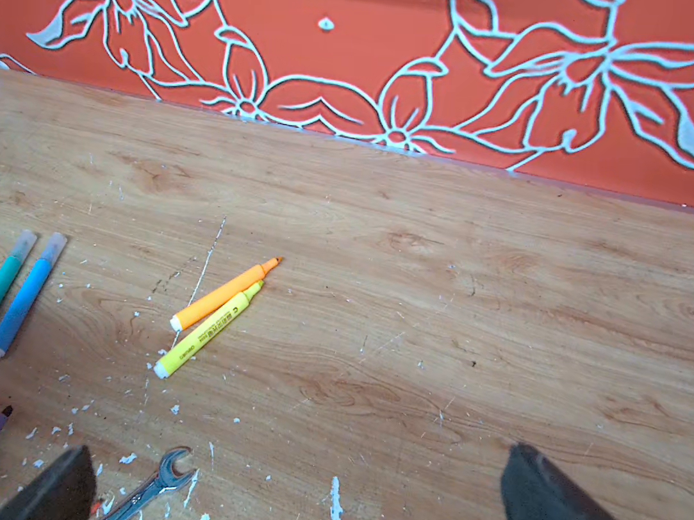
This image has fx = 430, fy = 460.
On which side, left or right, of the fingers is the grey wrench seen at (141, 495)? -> Left.
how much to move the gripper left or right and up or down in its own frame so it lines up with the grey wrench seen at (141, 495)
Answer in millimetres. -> 107 millimetres to the left, 207 millimetres down.
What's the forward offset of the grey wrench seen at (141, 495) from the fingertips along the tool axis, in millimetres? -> 128 millimetres.
